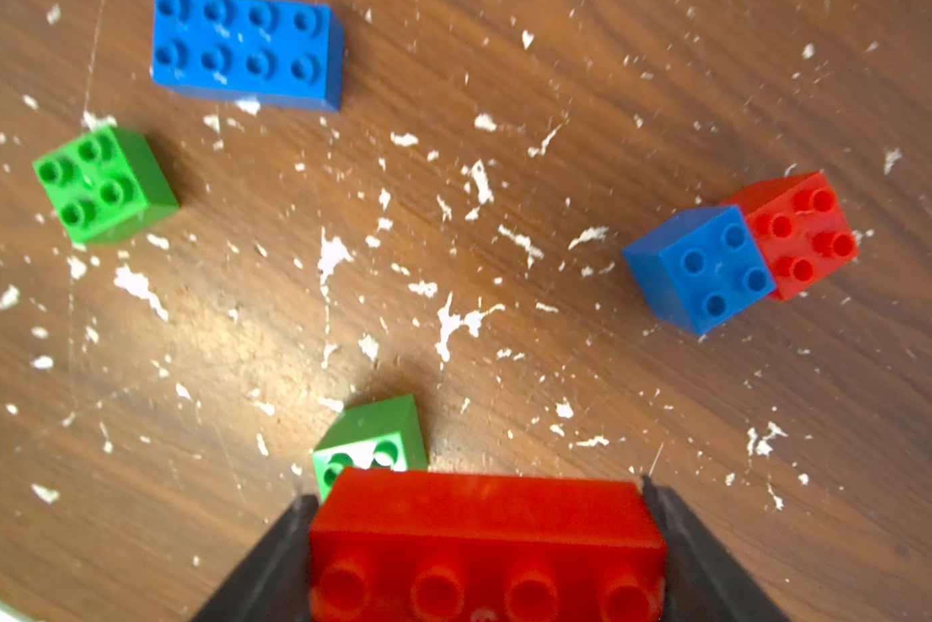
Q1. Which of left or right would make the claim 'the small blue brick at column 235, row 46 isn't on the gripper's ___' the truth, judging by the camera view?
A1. Right

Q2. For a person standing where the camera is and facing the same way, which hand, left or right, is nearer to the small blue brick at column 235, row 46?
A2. Left

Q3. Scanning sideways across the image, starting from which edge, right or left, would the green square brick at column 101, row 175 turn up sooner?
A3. Left

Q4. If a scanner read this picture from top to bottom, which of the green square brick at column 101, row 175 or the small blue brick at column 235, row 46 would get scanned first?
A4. The small blue brick

